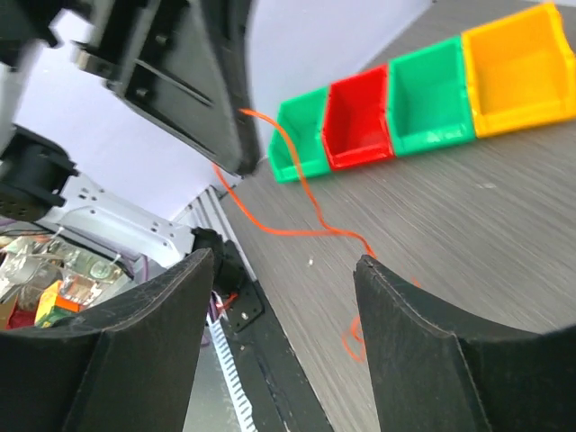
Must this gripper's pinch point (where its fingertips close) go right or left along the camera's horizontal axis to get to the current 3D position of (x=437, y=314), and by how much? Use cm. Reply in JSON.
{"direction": "right", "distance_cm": 3.7}

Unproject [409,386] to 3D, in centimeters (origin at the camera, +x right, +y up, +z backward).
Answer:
(2.9, -4.1, -8.3)

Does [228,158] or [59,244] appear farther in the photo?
[59,244]

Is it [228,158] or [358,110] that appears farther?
[358,110]

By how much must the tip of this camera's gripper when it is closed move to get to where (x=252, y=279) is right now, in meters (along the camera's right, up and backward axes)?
(-0.066, -0.101, -0.507)

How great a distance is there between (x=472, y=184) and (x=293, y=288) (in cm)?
32.0

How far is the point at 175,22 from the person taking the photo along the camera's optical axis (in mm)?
180

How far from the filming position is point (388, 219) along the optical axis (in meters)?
0.560

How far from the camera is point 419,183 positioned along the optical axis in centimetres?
56.1

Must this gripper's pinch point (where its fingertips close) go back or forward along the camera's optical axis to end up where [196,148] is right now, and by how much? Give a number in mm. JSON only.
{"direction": "forward", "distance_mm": 29}

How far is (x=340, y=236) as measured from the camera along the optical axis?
59.6 cm

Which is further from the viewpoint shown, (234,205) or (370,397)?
(234,205)

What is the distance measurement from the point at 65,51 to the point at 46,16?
1.575 ft

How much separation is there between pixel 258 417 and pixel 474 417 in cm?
52.5

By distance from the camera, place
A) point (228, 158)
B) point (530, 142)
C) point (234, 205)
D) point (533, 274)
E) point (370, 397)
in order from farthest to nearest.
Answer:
point (234, 205), point (530, 142), point (370, 397), point (533, 274), point (228, 158)

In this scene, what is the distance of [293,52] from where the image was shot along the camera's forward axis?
0.787 metres

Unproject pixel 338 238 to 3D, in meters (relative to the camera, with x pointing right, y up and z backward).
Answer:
(0.083, -0.038, -0.595)

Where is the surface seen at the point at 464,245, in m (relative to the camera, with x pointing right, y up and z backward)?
(0.237, -0.040, -0.473)

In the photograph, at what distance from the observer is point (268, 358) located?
1.812 feet

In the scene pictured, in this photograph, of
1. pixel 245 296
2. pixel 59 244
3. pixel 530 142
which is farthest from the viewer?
pixel 59 244

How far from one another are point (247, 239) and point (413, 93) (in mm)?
425

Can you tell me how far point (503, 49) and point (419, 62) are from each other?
0.417ft

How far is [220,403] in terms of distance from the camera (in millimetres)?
558

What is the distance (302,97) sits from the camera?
28.50 inches

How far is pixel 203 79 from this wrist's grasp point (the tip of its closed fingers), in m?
0.098

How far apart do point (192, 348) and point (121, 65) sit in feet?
0.507

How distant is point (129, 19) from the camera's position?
0.183 metres
